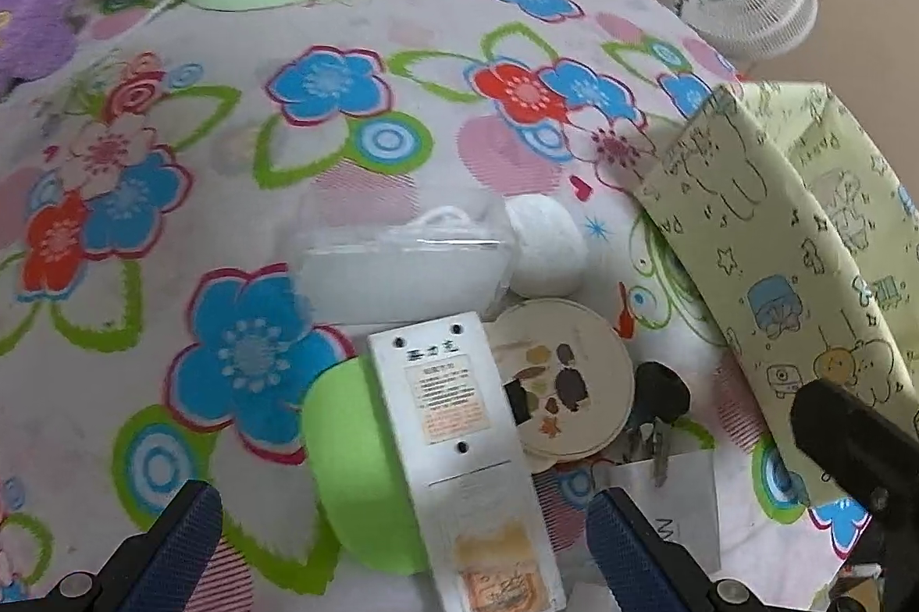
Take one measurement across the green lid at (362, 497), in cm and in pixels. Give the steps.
Real span ≈ 8.5 cm
Edge pixels: (327, 370), (383, 570)
Span in the image = √((383 - 327)² + (570 - 370)²) = 208 px
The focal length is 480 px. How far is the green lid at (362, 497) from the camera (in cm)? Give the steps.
Distance from the camera = focal length · real span / span in the image = 480 · 8.5 / 208 = 19.6 cm
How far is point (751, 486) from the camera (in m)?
0.196
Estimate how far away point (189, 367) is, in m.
0.201
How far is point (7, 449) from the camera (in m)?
0.179
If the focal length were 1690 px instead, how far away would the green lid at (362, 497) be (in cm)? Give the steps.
Distance from the camera = focal length · real span / span in the image = 1690 · 8.5 / 208 = 69.1 cm
